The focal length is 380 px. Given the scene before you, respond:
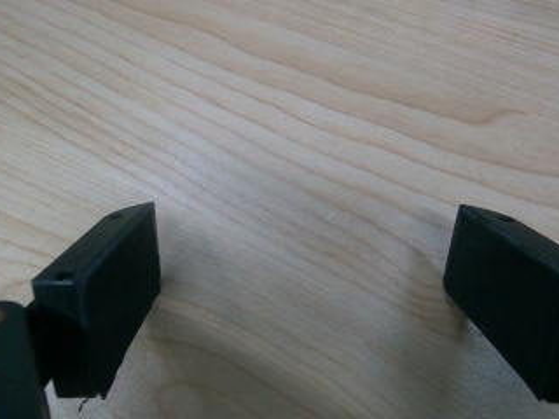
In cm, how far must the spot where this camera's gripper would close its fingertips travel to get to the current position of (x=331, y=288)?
1.9

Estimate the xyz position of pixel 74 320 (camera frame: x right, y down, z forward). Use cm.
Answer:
(-3.3, 1.8, 5.9)

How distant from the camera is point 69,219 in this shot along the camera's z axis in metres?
0.109

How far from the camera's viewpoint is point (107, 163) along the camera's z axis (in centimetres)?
11.9

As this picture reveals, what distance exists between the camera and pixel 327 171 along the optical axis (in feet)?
0.392

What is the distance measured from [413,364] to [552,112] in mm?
102

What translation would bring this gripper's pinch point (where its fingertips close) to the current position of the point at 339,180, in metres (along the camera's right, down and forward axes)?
(0.014, -0.017, 0.005)

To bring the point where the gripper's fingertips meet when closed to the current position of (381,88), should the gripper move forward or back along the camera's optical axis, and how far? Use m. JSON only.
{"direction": "forward", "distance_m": 0.025}

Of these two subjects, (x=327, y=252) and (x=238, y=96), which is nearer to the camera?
(x=327, y=252)

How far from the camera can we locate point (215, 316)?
9.7cm

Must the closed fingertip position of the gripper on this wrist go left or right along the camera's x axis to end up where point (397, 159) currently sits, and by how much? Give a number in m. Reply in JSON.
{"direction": "right", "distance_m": 0.033}

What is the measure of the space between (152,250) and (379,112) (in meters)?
0.089

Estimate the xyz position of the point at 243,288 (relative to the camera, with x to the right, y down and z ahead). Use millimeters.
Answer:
(-10, 21, 101)

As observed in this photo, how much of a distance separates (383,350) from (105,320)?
0.215ft

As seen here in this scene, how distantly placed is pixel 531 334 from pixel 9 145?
0.150 meters

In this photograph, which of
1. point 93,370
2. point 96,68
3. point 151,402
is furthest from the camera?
point 96,68

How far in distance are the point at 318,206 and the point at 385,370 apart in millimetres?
47

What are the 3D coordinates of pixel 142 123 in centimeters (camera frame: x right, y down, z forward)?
(-4.7, -2.9, 12.7)

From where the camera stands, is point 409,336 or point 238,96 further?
point 238,96

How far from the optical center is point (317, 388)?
90 millimetres

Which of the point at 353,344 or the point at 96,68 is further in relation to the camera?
the point at 96,68

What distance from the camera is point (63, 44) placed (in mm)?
145

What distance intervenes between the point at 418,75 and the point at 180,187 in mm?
95

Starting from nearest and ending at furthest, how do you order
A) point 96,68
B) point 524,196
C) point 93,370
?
point 93,370, point 524,196, point 96,68

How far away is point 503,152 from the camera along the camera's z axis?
12.5 cm

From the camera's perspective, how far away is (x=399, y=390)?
0.091 metres

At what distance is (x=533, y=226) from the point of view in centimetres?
11.2
